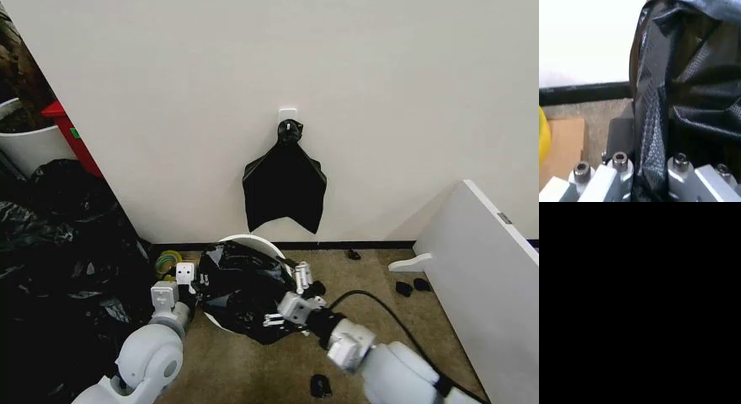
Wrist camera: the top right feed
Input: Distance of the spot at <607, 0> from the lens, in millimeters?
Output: 375 mm
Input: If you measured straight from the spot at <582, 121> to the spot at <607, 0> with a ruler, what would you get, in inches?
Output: 8.3 in
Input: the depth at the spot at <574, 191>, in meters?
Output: 0.078 m
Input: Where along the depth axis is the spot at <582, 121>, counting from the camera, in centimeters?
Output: 44.4 cm
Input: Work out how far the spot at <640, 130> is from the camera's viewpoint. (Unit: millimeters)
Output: 94 mm
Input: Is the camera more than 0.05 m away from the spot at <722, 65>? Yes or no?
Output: yes
